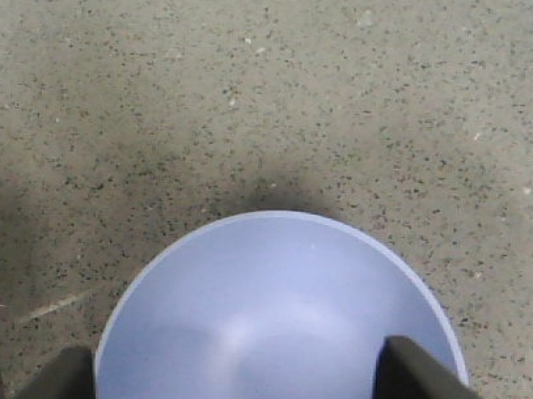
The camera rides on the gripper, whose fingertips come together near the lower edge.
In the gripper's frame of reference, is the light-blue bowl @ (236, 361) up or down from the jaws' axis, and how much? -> Down by 11.1 cm.
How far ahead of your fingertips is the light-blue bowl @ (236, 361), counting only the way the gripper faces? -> 17.6 cm.
